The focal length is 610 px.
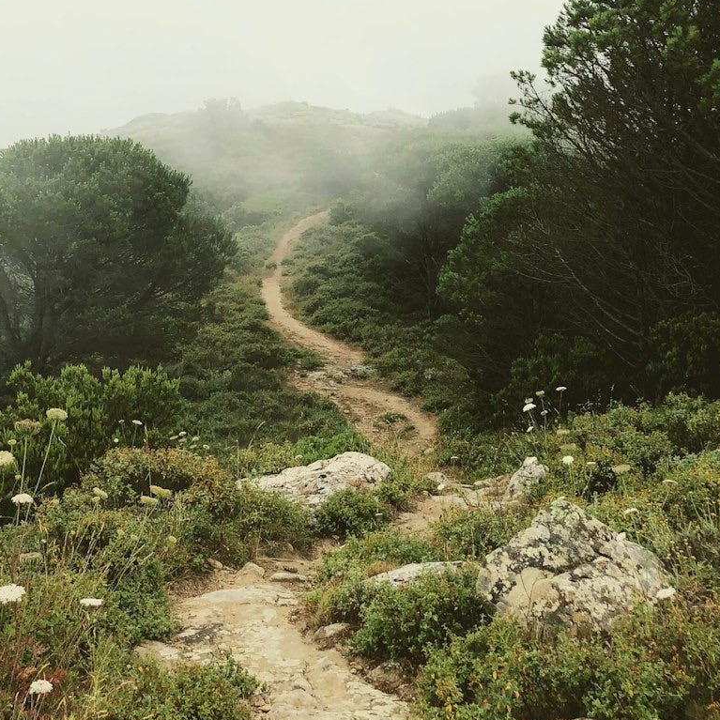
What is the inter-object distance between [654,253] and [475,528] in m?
8.68

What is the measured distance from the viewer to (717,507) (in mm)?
5909

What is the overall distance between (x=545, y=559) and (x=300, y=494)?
19.5ft

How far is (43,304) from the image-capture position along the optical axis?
1961 centimetres

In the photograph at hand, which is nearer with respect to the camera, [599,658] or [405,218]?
[599,658]

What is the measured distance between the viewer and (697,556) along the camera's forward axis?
5.37m

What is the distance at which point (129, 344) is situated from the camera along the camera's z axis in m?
21.0

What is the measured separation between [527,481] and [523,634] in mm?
4228

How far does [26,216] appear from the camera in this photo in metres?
18.1

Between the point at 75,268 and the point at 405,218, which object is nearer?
the point at 75,268

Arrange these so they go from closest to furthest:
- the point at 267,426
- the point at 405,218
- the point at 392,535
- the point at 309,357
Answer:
1. the point at 392,535
2. the point at 267,426
3. the point at 309,357
4. the point at 405,218

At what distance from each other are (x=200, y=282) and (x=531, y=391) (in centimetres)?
1416

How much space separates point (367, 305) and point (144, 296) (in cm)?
1219

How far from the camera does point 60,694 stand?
12.5 feet

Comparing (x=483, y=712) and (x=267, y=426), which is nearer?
(x=483, y=712)

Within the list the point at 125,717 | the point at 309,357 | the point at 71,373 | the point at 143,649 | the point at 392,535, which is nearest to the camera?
the point at 125,717

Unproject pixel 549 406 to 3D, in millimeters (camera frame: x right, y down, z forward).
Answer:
(3842, 911, 12925)

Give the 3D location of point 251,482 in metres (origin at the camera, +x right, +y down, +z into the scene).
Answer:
(-1.79, 1.95, 10.02)

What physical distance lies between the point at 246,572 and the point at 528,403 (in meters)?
4.70

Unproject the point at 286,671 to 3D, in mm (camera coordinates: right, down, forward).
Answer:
(-604, 2478, 5124)

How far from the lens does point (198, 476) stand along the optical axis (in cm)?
877

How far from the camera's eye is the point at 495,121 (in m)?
74.7

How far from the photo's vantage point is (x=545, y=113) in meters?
13.4
